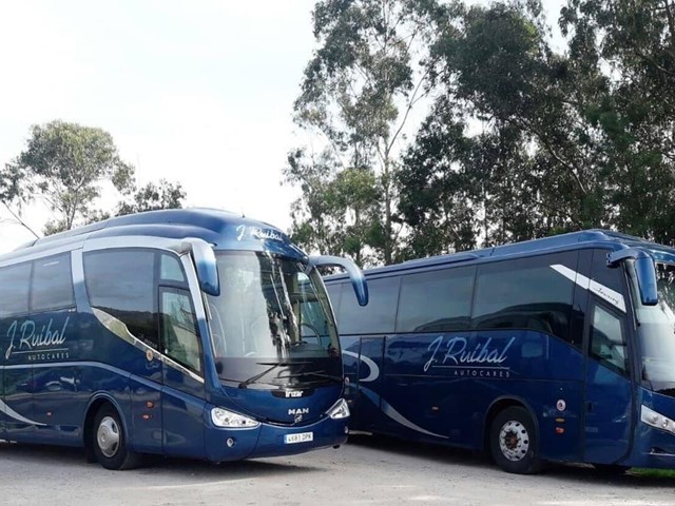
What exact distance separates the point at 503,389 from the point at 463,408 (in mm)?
945

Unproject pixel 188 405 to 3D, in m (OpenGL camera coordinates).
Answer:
(-1.79, -1.83, -11.07)

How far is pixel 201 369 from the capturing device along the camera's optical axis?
10.9m

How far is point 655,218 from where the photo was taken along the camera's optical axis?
2230 cm

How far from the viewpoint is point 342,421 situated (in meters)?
11.9

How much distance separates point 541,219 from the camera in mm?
31094

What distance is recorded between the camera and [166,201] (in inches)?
2013

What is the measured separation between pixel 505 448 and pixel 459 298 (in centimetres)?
237

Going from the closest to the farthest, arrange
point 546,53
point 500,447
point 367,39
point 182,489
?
point 182,489
point 500,447
point 546,53
point 367,39

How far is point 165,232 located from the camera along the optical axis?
39.3 feet

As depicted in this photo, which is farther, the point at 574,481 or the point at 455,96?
the point at 455,96

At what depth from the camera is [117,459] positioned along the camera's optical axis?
1222cm

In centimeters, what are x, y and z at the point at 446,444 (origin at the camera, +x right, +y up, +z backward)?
(165, -289, -1394)

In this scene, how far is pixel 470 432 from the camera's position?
13391 millimetres

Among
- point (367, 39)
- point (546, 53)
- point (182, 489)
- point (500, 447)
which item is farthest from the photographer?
point (367, 39)

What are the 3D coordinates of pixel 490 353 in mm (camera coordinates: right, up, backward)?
(2158, -1416, -12992)

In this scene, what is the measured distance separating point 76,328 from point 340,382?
12.9 feet

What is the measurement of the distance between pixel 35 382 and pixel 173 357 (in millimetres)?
3789

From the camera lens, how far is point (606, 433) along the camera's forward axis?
11.1 m

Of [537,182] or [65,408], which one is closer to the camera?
[65,408]

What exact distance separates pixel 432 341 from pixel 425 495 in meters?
4.61

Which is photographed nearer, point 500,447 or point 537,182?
point 500,447

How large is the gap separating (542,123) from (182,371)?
21.2m
